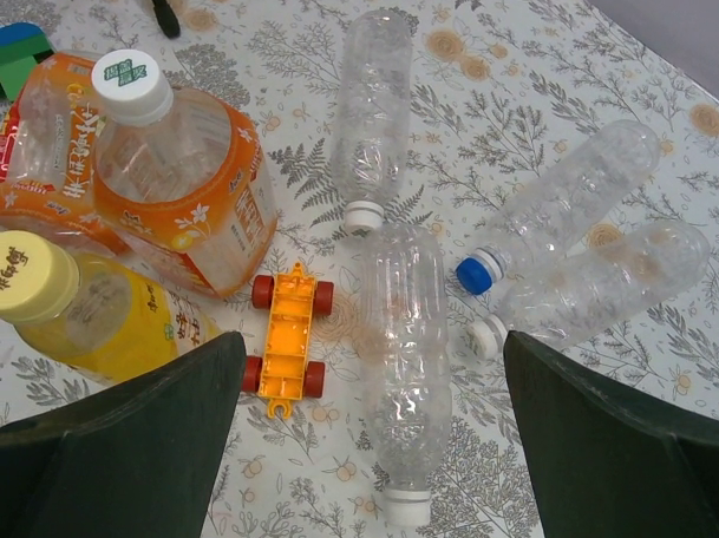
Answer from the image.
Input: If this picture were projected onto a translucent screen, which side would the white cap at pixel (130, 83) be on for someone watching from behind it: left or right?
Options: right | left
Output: right
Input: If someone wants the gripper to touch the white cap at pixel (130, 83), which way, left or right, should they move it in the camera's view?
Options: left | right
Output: left
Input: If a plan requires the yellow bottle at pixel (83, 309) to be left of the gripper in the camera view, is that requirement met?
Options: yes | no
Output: yes
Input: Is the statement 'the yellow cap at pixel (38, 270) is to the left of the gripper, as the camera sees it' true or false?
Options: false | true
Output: true
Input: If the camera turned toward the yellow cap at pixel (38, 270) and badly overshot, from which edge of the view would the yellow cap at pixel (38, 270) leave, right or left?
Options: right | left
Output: right
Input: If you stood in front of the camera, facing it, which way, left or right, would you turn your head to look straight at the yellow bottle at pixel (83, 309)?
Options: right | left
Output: right
